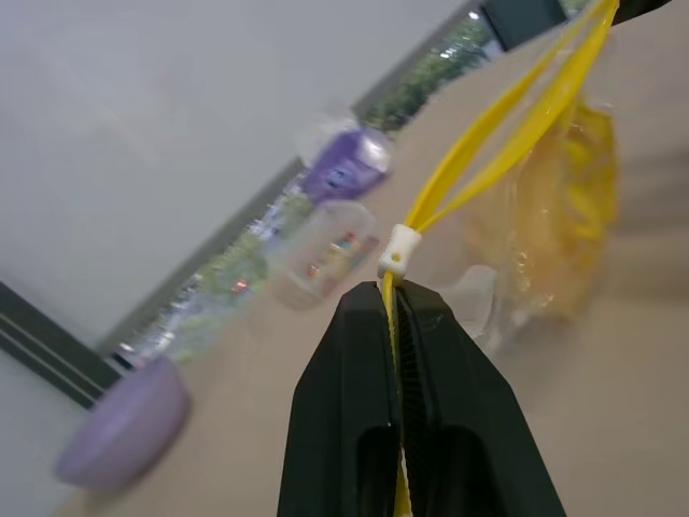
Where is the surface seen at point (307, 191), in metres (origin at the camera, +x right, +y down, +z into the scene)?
(-0.047, -0.091, 0.529)

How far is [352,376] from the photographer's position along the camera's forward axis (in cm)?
6.5

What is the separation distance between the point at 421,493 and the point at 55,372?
0.624 meters

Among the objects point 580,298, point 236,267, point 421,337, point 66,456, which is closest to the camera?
point 421,337

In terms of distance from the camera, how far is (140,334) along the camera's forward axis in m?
0.634

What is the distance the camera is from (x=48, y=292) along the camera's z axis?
0.568m

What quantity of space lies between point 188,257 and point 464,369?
24.99 inches

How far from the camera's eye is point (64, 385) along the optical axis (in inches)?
21.57

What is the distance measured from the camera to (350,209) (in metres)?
0.408

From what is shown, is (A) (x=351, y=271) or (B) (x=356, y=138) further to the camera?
(B) (x=356, y=138)

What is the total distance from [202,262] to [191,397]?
30.2 centimetres

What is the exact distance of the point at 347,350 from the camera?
0.069 meters

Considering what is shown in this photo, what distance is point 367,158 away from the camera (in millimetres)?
504

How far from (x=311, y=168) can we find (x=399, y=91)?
0.380m

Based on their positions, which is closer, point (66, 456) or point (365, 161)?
point (66, 456)

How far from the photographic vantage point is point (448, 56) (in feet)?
2.826

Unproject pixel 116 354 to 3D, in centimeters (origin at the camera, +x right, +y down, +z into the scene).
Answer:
(-32.8, 13.0, 60.5)

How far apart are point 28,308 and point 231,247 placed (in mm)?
284

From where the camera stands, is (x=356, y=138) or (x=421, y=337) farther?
(x=356, y=138)

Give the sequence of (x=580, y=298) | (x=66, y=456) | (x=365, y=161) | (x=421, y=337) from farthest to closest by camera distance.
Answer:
1. (x=365, y=161)
2. (x=66, y=456)
3. (x=580, y=298)
4. (x=421, y=337)

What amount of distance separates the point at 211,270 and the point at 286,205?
161mm

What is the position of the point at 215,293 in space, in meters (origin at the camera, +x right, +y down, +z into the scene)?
(-0.210, 0.047, 0.688)

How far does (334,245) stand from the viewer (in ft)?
1.382
